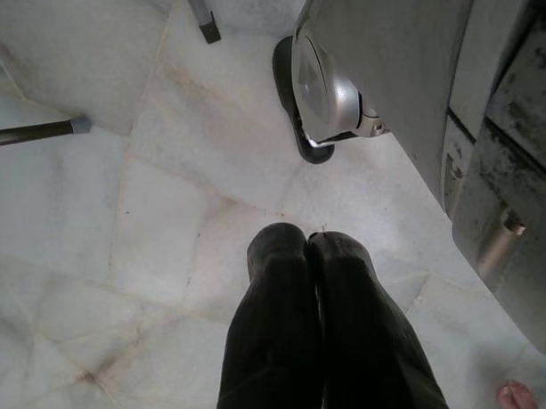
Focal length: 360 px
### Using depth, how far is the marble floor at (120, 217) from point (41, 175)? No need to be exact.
Close to 0.14 m.

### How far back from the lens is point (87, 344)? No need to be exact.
Depth: 0.71 m.

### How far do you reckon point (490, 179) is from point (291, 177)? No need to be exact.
0.49 m

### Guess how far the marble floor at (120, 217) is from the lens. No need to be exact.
Around 0.63 m.

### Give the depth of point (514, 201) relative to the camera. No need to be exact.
0.11 m from the camera.

